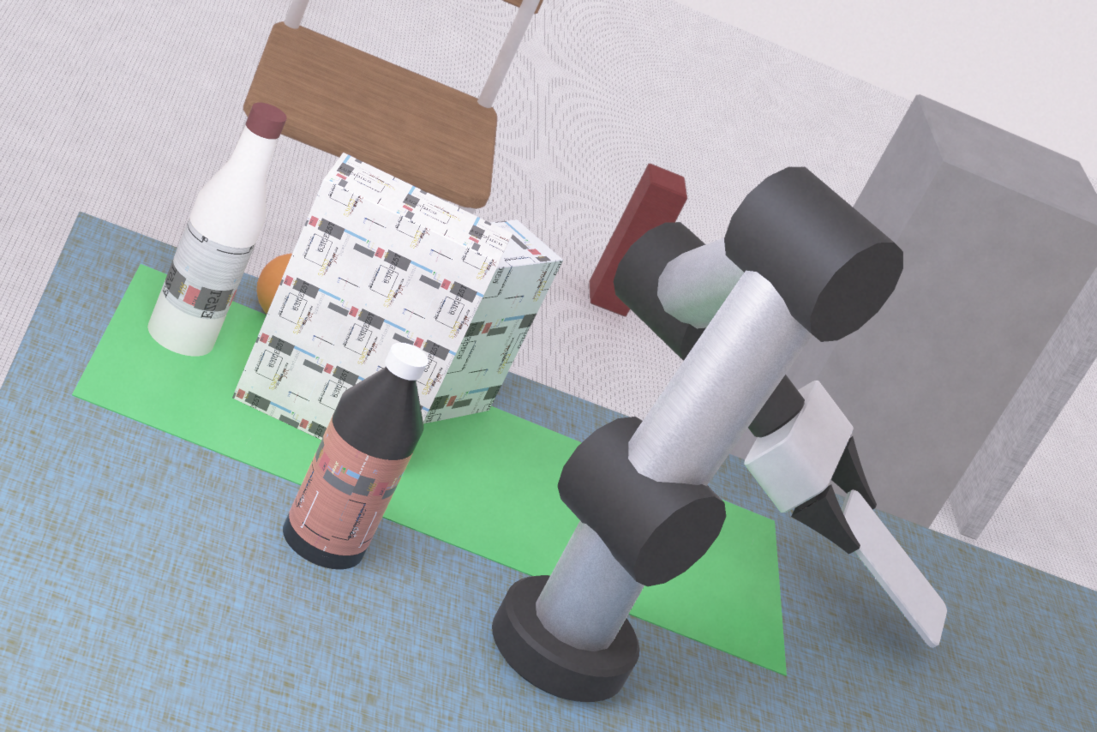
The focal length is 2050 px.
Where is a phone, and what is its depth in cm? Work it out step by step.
Location: (895, 570)
Edge pixels: (843, 505), (941, 631)
Apparent span = √((941 − 843)² + (631 − 505)²) = 160 px
Physical span ≈ 15.0 cm
Depth = focal length × physical span ÷ apparent span = 2050 × 15.0 ÷ 160 = 192.2 cm
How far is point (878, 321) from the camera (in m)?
3.04
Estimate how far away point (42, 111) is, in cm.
406.0
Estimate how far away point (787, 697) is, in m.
1.73
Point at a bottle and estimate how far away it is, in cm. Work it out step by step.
Location: (218, 242)
Edge pixels: (174, 351), (272, 105)
Apparent span = √((272 − 174)² + (351 − 105)²) = 265 px
Physical span ≈ 23.7 cm
Depth = focal length × physical span ÷ apparent span = 2050 × 23.7 ÷ 265 = 183.3 cm
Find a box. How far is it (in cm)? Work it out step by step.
Location: (368, 294)
Edge pixels: (310, 434), (425, 192)
Apparent span = √((425 − 310)² + (434 − 192)²) = 268 px
Physical span ≈ 23.4 cm
Depth = focal length × physical span ÷ apparent span = 2050 × 23.4 ÷ 268 = 179.0 cm
